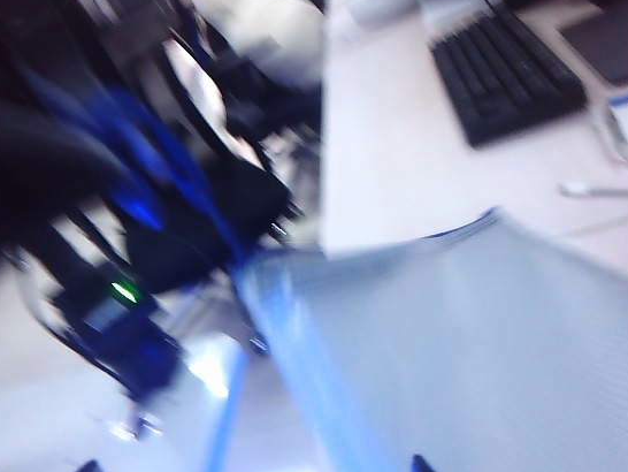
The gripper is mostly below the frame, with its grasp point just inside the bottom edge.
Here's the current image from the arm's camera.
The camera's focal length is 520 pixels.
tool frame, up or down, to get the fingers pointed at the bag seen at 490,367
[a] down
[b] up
a
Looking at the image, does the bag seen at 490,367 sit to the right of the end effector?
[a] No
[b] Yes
b
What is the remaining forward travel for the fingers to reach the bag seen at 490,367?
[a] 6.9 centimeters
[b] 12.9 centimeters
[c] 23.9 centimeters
c
